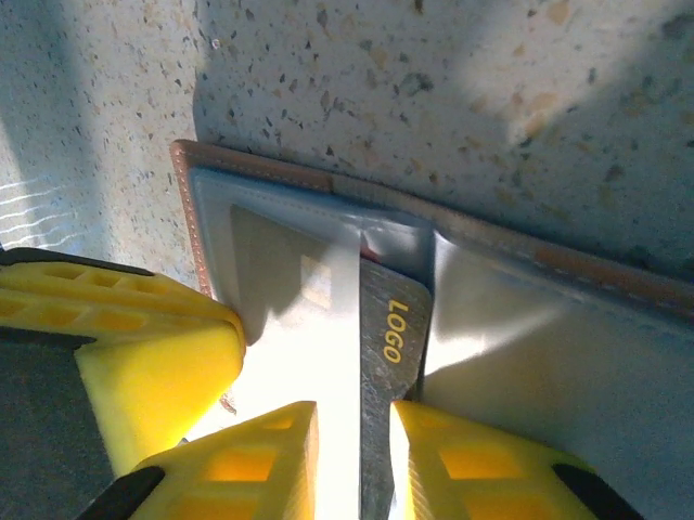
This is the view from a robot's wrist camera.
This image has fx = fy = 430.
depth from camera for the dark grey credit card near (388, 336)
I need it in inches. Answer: Its depth is about 3.3 inches.
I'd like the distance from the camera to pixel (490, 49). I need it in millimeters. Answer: Maybe 59 millimeters.
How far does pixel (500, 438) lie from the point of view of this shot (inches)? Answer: It's roughly 2.8 inches from the lens.
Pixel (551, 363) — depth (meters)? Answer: Its depth is about 0.063 meters.
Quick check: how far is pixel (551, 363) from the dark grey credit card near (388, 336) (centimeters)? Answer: Around 3.1 centimeters.
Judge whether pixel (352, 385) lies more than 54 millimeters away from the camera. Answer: yes
